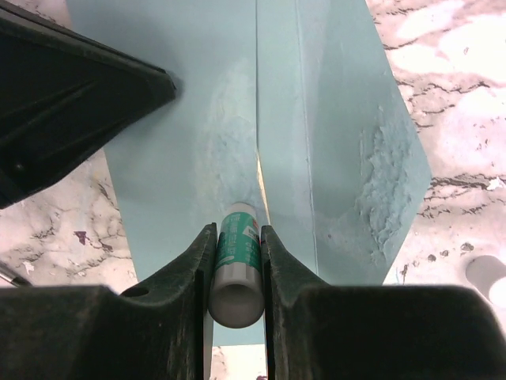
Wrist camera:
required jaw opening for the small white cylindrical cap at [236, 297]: 1.7 cm
